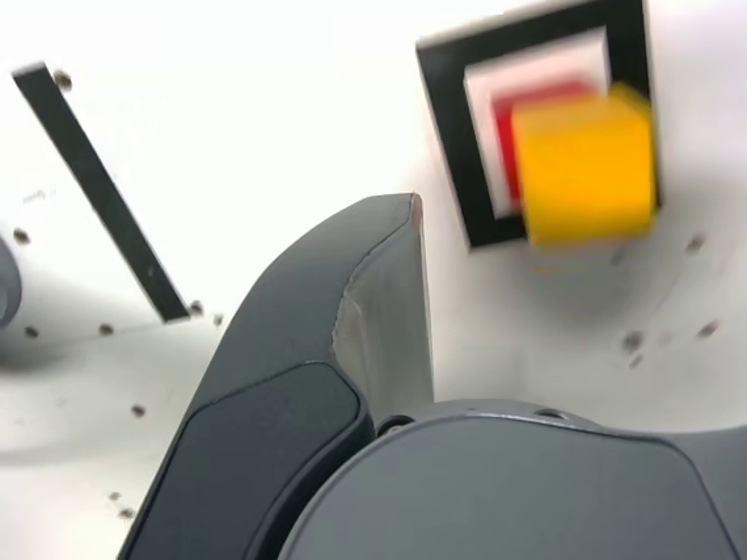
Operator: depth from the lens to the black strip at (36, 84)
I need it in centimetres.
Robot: around 24.6 centimetres
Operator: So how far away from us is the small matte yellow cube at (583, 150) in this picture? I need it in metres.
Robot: around 0.159 metres
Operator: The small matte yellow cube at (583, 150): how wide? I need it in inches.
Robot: around 1.6 inches
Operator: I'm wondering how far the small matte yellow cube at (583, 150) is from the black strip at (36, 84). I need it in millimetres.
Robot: around 257 millimetres
